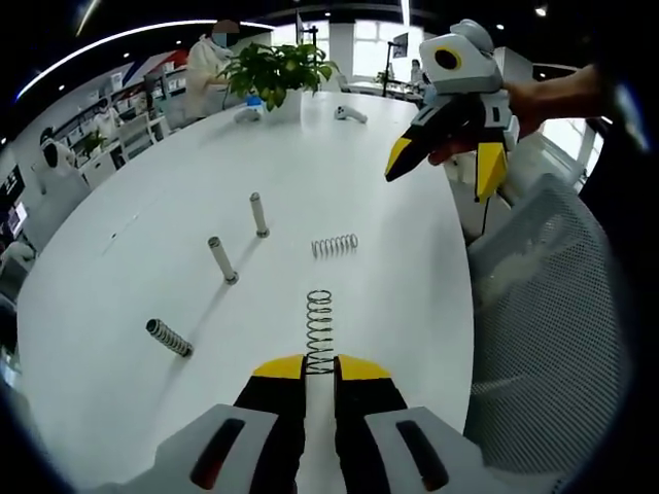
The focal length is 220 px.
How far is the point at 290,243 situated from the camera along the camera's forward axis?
26.1cm

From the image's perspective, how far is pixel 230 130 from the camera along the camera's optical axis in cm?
65.6

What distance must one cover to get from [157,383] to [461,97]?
0.416 m

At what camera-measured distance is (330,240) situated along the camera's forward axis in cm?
25.4

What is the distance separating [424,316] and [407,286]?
0.127ft

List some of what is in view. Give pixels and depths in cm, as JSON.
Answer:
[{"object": "spring", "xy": [318, 324], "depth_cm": 19.3}]

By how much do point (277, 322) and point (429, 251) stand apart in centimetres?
19.9

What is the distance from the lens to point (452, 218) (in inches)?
11.88

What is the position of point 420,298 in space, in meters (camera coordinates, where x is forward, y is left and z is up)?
(0.209, -0.102, -0.045)

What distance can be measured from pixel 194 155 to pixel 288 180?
0.376 m

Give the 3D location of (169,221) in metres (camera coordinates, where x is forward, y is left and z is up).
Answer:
(0.298, 0.260, 0.057)

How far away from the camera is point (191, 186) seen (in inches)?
14.63

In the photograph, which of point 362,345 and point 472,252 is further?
point 472,252

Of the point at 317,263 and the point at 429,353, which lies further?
the point at 317,263

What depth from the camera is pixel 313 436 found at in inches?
4.93

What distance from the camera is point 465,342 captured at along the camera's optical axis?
17.3 centimetres

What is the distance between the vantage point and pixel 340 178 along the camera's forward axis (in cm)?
36.9

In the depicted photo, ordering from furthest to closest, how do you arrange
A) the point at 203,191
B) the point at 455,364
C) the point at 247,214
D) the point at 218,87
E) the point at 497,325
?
the point at 218,87 > the point at 203,191 > the point at 247,214 > the point at 497,325 > the point at 455,364
